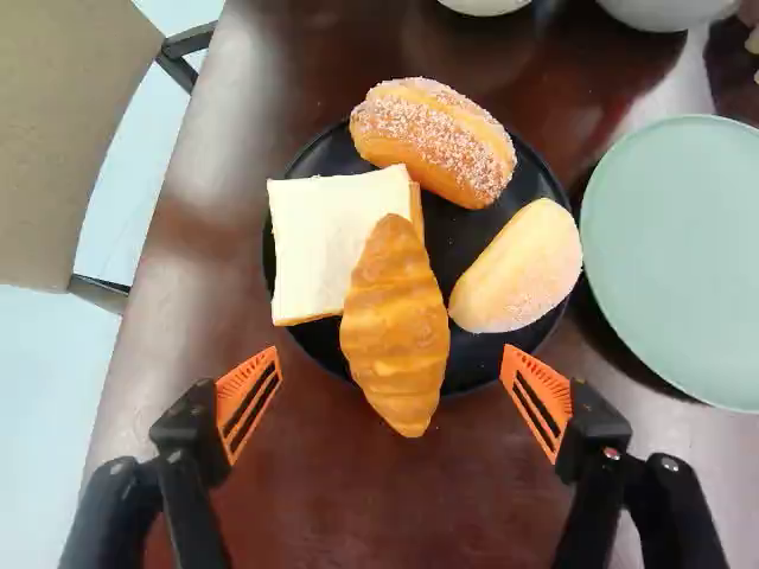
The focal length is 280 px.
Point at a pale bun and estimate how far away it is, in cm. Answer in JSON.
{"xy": [522, 267], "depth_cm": 18.6}
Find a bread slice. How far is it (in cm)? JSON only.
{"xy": [314, 243], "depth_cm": 20.9}
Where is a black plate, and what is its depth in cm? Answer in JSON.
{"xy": [544, 183], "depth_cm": 24.6}
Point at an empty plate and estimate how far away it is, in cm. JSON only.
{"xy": [682, 262], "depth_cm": 23.4}
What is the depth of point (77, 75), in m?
0.39
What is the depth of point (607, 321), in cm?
23.1
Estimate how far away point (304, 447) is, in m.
0.22
